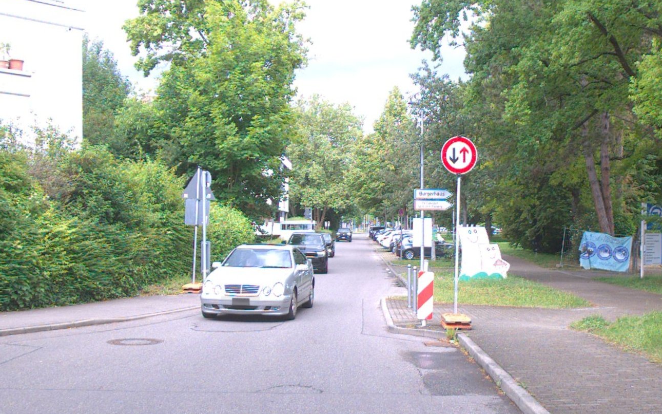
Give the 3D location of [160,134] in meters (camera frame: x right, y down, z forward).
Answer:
(-7.70, -3.10, 38.34)

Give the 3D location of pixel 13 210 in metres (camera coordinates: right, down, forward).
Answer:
(-5.87, 0.07, 15.80)

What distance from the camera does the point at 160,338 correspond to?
40.9ft

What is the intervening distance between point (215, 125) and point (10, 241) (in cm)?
1942

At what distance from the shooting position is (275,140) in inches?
1492

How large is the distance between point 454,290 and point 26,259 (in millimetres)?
11767

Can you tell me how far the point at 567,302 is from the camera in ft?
67.7

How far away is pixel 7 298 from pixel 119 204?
13.5 feet

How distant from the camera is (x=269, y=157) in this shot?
120 feet

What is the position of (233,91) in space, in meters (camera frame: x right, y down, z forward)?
(-4.03, -4.57, 35.08)

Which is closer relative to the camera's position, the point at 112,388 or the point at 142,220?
the point at 112,388

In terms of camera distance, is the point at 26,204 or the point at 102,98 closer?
the point at 26,204

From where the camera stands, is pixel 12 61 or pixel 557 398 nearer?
pixel 557 398

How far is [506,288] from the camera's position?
23744 mm

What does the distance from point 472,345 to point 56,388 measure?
5.33 m

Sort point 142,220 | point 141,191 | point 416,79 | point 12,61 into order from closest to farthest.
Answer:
1. point 142,220
2. point 141,191
3. point 12,61
4. point 416,79

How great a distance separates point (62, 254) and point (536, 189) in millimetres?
35657

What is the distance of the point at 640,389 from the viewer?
7579mm

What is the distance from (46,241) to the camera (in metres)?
16.0

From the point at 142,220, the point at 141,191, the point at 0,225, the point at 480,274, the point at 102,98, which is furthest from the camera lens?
the point at 102,98

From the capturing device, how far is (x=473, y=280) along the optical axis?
25124mm

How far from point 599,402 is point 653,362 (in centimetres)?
222

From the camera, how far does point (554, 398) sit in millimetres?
7245
